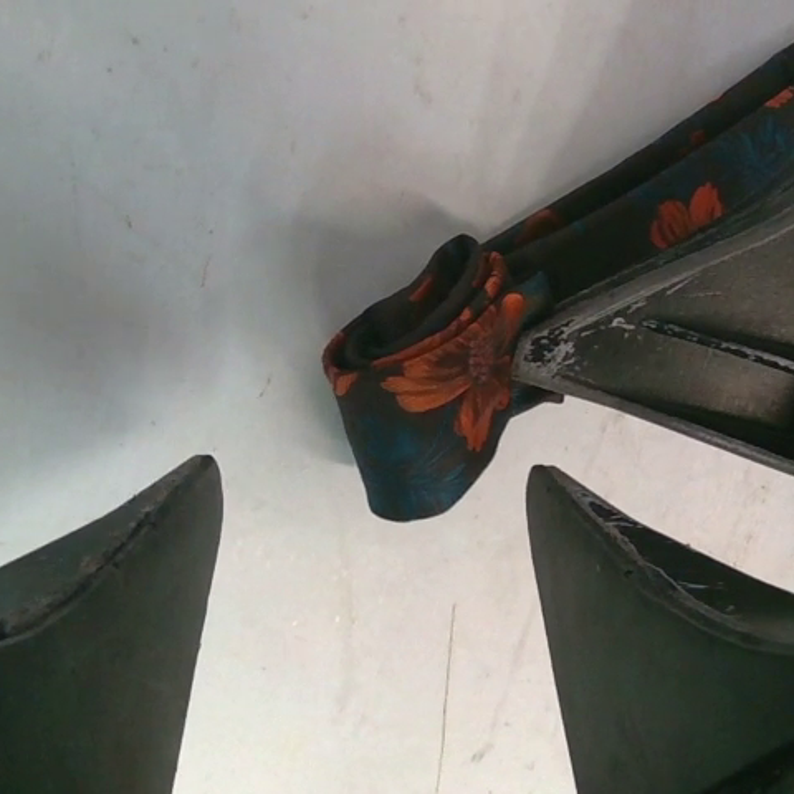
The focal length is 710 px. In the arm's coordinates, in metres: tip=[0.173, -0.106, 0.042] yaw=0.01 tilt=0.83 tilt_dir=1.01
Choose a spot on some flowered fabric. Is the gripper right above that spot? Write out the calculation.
Flowered fabric: at (429, 396)
Going straight down, the gripper lands at: (293, 440)
Gap right in the picture: about 0.018 m
Gap up in the picture: about 0.016 m
Picture right, in the arm's axes = (cos(yaw), sin(yaw)) = (cos(0.01), sin(0.01)) = (1.000, 0.010)
Picture up, in the arm's axes = (-sin(yaw), cos(yaw)) = (-0.010, 1.000)
Move = gap right * picture right + gap up * picture up = 0.018 * (1.000, 0.010) + 0.016 * (-0.010, 1.000) = (0.018, 0.016) m
New position = tip + move = (0.173, -0.106) + (0.018, 0.016) = (0.191, -0.090) m
Distance to move = sqrt(0.018^2 + 0.016^2) = 0.024 m
Lined up (within 0.02 m)? 0.024 >= 0.02, so no
